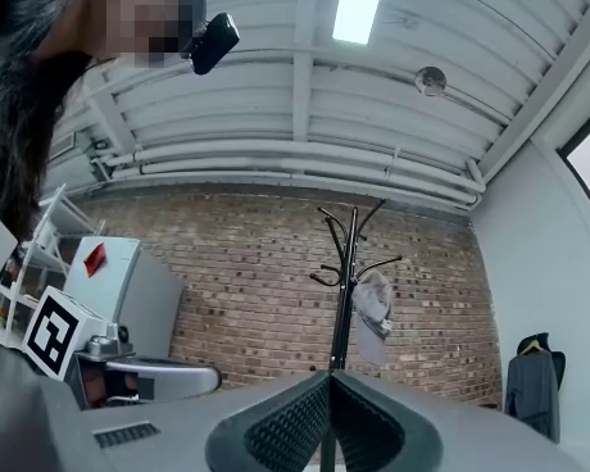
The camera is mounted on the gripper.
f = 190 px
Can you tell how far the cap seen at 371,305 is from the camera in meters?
0.47 meters
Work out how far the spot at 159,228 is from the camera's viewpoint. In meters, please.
1.63 meters
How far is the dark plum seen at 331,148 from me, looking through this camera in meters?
not in the image
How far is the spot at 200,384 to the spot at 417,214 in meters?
1.98 meters
